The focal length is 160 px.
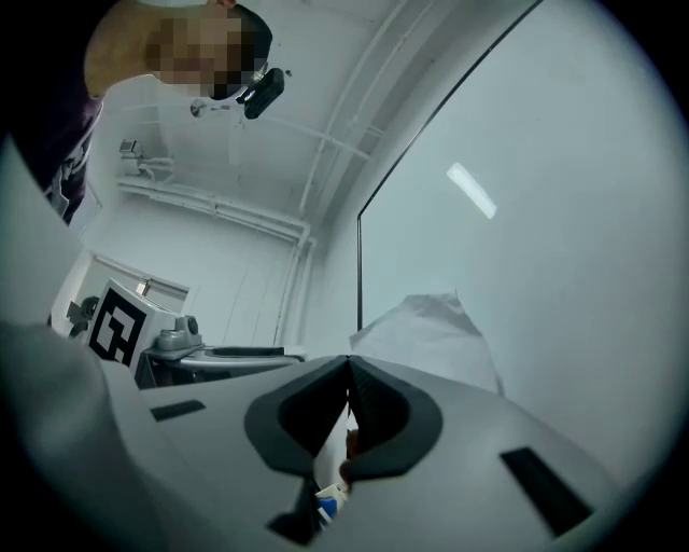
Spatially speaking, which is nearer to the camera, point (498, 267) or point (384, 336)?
point (498, 267)

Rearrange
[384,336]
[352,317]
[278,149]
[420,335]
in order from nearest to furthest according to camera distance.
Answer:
[420,335], [384,336], [352,317], [278,149]

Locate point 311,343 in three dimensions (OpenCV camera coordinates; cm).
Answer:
(-41.4, 78.7, 177.6)

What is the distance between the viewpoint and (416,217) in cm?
27.5

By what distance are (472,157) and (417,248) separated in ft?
0.549

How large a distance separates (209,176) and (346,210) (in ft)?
8.306

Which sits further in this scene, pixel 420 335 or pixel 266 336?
pixel 266 336

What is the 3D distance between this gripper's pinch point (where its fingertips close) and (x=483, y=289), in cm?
15.8

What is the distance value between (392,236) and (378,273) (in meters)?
0.085

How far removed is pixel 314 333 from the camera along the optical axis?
5.890ft

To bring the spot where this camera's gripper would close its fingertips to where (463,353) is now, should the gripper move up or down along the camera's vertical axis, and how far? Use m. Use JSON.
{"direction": "down", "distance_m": 0.021}

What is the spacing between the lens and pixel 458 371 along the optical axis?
5.04 inches

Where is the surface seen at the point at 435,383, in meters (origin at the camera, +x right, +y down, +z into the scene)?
(0.042, 0.051, 0.063)

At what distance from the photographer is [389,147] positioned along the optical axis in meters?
1.306

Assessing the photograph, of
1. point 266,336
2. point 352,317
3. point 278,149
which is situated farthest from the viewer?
point 278,149

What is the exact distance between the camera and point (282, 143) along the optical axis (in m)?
1.788

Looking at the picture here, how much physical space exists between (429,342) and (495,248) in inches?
5.05

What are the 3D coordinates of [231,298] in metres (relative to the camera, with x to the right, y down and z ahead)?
(-1.357, 0.267, 1.667)

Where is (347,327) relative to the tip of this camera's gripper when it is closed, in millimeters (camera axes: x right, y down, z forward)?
(5, 312, 1007)

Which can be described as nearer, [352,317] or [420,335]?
[420,335]

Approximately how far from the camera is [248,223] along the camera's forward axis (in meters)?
2.062

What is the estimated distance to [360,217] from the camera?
0.565 meters

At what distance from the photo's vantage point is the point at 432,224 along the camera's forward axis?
0.234m

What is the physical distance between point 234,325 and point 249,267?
749 millimetres

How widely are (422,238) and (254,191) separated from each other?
3.020 meters

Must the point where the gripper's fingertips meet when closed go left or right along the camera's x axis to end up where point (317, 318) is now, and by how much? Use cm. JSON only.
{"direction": "left", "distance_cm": 35.9}

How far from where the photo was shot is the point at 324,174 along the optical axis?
2.128m
